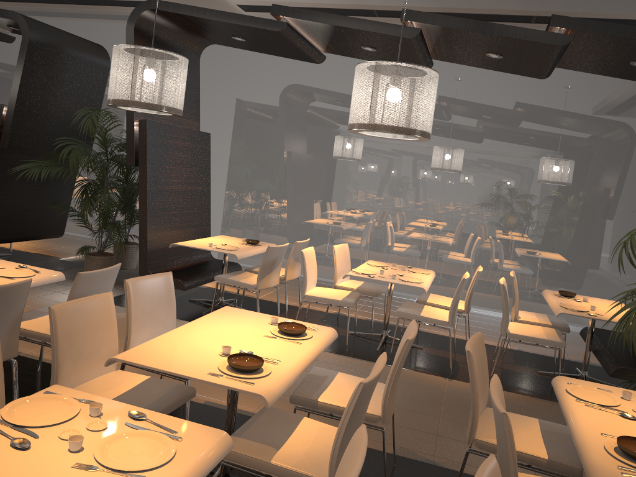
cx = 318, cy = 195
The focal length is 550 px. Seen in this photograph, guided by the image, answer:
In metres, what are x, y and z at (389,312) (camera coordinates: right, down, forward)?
(0.73, 1.20, 5.66)

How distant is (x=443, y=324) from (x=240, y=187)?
4519mm

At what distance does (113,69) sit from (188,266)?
2.58 meters

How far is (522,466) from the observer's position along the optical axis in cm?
259

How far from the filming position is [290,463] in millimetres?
2229

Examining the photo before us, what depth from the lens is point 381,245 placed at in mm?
7985

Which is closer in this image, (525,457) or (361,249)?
(525,457)

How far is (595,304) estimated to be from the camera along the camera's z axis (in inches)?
207

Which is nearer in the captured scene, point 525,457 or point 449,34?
point 525,457

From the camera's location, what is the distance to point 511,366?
5.36 metres

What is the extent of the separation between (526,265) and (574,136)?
5.99ft

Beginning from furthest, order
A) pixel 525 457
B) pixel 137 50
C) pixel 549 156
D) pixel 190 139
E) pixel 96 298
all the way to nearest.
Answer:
pixel 549 156
pixel 190 139
pixel 137 50
pixel 96 298
pixel 525 457

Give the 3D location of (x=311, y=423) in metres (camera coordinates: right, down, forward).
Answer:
(-0.03, 1.08, 2.59)

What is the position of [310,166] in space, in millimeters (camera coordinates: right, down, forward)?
(-108, -430, 8277)

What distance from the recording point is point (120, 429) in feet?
5.98

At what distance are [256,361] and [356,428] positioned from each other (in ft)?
1.84

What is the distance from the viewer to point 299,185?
833 centimetres

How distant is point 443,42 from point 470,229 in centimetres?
314

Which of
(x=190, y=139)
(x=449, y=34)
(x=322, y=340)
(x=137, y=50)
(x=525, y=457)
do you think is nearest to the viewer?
(x=525, y=457)

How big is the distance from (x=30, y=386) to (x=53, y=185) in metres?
4.11

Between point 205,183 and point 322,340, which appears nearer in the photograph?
point 322,340

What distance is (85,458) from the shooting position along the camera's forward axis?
1631 mm

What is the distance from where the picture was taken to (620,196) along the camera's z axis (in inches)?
280
